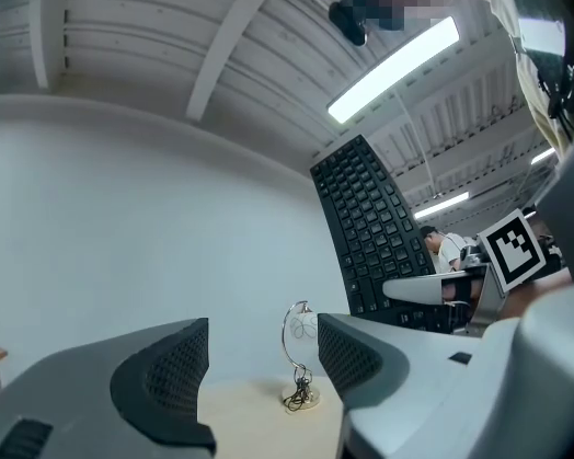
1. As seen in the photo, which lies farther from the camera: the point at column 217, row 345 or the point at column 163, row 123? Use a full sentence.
Of the pair the point at column 217, row 345 and the point at column 163, row 123, the one farther out is the point at column 163, row 123.
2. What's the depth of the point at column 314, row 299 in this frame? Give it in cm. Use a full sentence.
Along the camera's viewing axis, the point at column 314, row 299 is 169.5 centimeters out.
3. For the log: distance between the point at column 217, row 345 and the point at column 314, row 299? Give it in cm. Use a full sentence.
The straight-line distance between the point at column 217, row 345 and the point at column 314, row 299 is 108.6 centimeters.
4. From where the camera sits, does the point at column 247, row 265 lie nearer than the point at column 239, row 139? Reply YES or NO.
YES
